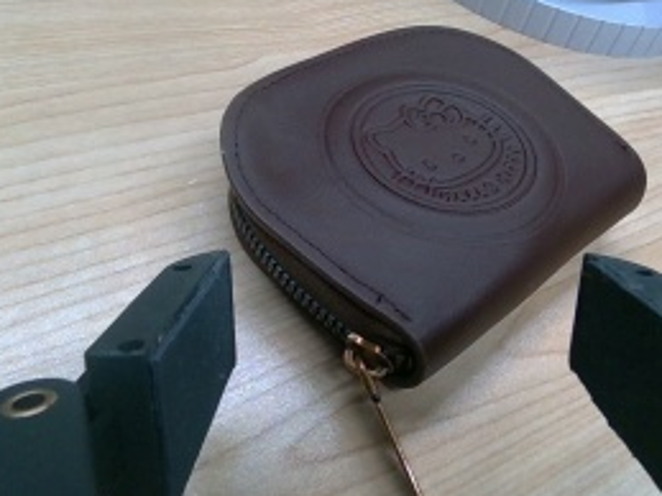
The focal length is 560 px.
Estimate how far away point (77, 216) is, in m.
0.14
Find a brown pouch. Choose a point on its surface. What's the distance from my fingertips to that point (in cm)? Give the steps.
Where the fingertips would meet: at (397, 295), depth ≈ 11.4 cm
Brown pouch: at (430, 175), depth ≈ 13.6 cm
Ahead = object depth - fingertip depth = 13.6 - 11.4 = 2.2 cm
Right of the fingertips ≈ 1.0 cm
Down from the fingertips ≈ -2.8 cm
Distance = sqrt(ahead^2 + right^2 + down^2) = sqrt(2.2^2 + 1.0^2 + (-2.8)^2) = 3.7 cm
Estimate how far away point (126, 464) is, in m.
0.07
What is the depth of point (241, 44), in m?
0.20
